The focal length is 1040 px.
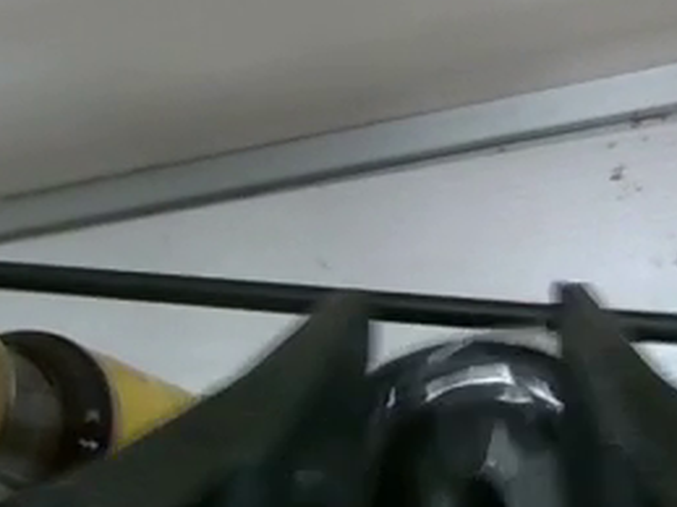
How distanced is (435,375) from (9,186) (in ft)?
1.291

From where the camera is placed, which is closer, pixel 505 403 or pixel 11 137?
pixel 505 403

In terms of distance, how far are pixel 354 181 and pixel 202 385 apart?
0.109 meters

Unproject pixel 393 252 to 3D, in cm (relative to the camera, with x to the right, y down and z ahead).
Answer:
(2.4, -0.1, 44.9)

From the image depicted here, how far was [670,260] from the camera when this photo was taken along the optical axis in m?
0.410

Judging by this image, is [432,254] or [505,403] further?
[432,254]

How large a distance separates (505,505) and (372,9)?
11.49 inches

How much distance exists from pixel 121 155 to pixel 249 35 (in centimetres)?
10.5

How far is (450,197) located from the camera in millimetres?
451

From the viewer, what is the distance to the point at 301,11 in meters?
0.400

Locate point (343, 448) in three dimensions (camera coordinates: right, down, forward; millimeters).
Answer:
(1, 20, 110)

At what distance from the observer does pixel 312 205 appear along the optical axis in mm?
469

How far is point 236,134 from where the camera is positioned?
18.90 inches

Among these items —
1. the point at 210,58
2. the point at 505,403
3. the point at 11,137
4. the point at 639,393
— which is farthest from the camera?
the point at 11,137

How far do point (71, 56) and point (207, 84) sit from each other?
0.184 feet

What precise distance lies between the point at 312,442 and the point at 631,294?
337mm

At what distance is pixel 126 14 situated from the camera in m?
0.394

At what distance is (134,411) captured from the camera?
0.184 meters

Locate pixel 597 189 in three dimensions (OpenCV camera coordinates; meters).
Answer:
(0.110, -0.027, 0.432)

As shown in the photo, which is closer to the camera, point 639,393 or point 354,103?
point 639,393

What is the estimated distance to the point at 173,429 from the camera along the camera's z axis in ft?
0.319

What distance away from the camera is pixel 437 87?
18.06 inches

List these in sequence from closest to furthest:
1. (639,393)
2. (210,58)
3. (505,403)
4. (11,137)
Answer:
(639,393), (505,403), (210,58), (11,137)
